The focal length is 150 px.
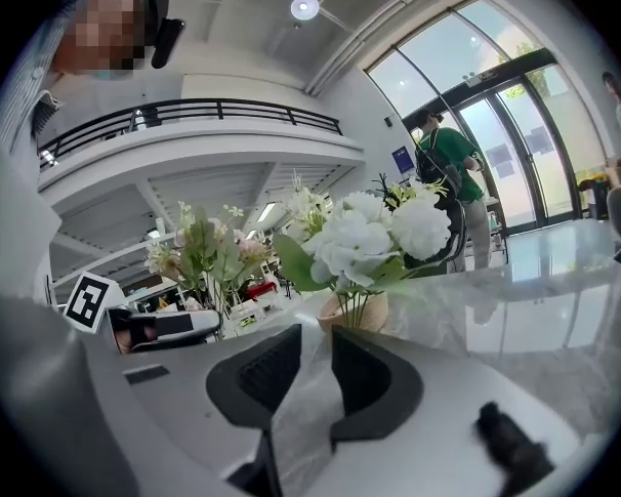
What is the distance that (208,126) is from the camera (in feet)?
4.631

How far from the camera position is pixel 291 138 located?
211.3 cm

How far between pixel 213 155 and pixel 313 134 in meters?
1.631

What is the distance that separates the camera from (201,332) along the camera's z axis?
147 millimetres

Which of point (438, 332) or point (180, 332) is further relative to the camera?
point (438, 332)

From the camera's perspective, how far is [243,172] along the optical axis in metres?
2.439

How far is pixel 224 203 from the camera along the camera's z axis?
3072 millimetres

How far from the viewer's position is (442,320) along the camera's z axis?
26.5cm

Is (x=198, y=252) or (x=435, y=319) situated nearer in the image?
(x=198, y=252)

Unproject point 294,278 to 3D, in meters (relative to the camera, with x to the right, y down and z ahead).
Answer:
(-0.012, 0.022, 0.114)

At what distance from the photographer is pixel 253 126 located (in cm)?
173.9

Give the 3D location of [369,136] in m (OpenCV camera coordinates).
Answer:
(1.234, -2.366, 2.749)

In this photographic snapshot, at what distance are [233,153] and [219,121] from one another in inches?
19.59

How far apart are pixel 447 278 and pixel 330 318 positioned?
16.55 inches

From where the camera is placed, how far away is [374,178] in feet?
9.855

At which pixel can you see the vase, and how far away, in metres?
(374, 314), 0.347 metres

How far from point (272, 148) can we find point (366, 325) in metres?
2.339
